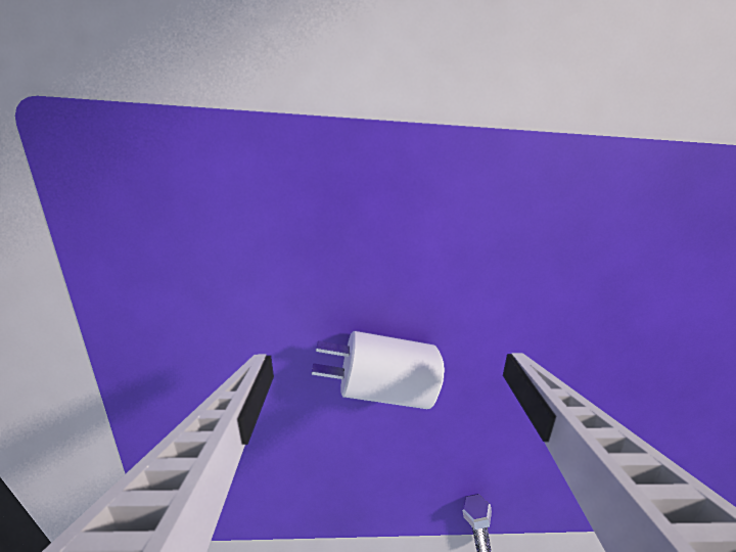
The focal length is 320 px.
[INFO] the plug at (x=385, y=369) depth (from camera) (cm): 13.6
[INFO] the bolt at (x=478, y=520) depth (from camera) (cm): 19.3
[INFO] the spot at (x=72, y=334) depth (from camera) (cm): 15.0
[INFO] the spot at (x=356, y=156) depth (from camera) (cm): 12.8
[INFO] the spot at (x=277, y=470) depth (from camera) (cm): 19.0
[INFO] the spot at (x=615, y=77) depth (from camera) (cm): 12.3
